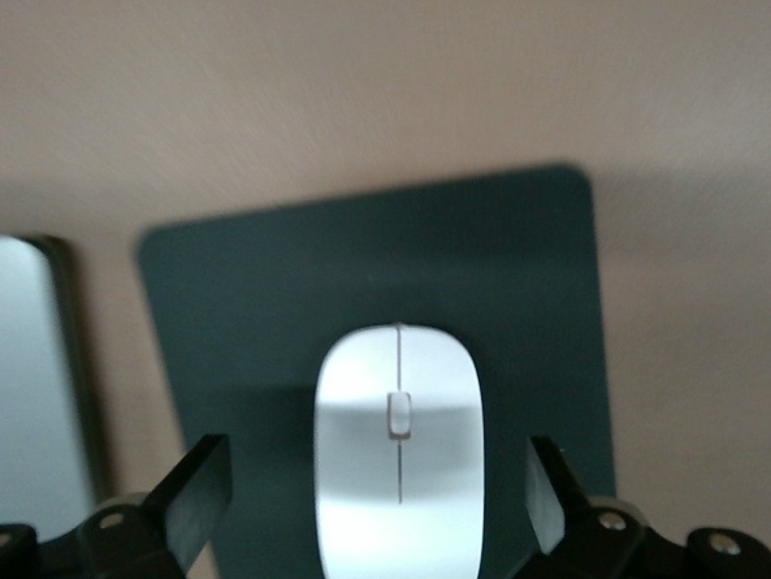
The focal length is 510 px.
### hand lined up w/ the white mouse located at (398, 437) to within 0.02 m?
Yes.

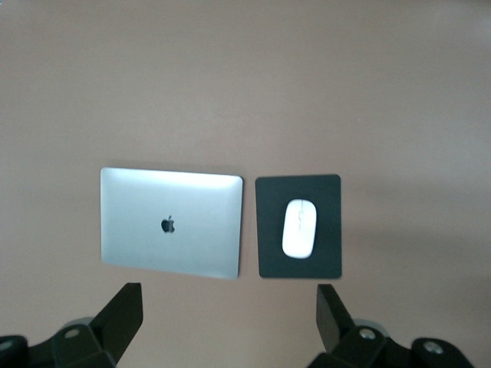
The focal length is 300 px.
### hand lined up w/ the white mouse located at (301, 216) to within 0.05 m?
No.

